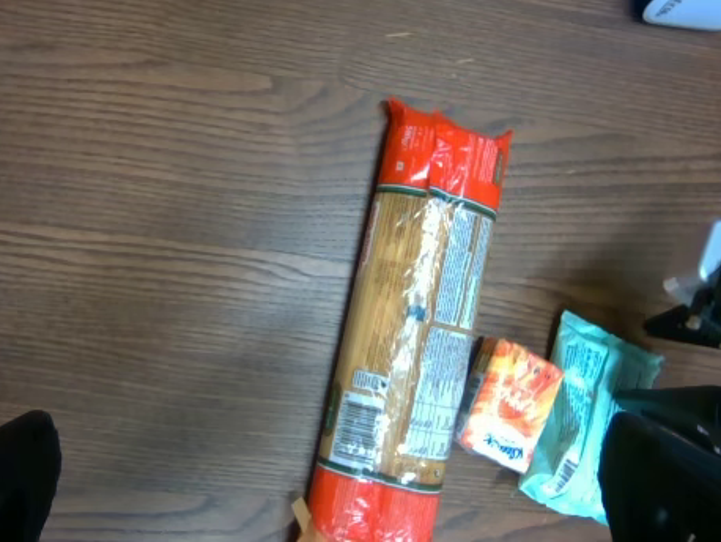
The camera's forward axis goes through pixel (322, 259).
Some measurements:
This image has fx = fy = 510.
**Question:** Where in 3D space is the packet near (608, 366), relative to the camera? Use the camera axes x forward, y left, z up and give the answer in mm.
**Answer:** (350, -197, -73)

**Question:** where is the barcode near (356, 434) relative to the camera? answer as x, y, z in mm, using x forward, y left, z up.
**Answer:** (316, -21, -107)

